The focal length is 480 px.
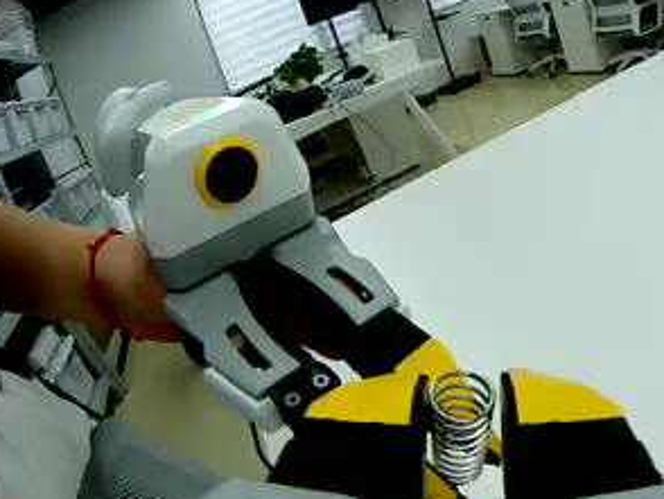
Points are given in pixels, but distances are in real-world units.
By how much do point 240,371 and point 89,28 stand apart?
5.041 meters

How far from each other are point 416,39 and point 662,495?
202.65 inches

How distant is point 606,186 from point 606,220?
92mm

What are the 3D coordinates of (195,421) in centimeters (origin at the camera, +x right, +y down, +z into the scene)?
(-58.7, 70.8, 181.6)

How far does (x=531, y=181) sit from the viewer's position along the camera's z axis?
0.671 m

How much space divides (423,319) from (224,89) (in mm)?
4420

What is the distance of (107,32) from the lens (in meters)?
4.060

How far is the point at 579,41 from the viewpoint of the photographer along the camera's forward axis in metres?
3.252

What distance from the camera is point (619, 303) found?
0.378 m

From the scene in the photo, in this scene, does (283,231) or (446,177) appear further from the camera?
(446,177)

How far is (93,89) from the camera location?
4.177m

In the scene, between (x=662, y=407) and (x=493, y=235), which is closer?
(x=662, y=407)

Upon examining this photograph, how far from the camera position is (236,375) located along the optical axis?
17.6 cm

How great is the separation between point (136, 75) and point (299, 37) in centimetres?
170.7

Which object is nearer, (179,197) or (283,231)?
(179,197)

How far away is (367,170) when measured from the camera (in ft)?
10.451

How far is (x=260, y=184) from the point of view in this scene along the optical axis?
0.596ft

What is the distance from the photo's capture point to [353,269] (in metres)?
0.204

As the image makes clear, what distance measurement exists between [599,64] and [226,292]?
4.031 meters

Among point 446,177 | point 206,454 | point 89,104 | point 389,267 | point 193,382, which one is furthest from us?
point 89,104

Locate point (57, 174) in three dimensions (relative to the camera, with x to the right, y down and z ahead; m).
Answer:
(-1.973, -0.387, 2.940)

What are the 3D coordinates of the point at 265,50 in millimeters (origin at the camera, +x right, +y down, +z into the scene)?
(-731, -1895, 4392)

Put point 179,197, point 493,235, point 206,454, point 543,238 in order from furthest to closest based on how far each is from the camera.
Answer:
1. point 206,454
2. point 493,235
3. point 543,238
4. point 179,197
